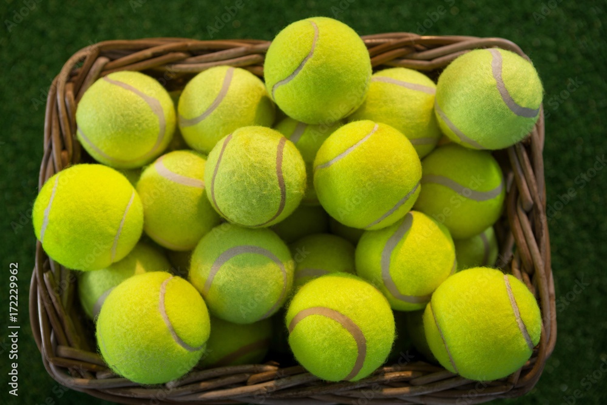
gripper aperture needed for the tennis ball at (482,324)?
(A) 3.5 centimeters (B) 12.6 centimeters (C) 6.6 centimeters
C
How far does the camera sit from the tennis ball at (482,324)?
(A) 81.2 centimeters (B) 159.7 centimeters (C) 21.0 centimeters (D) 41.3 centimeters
D
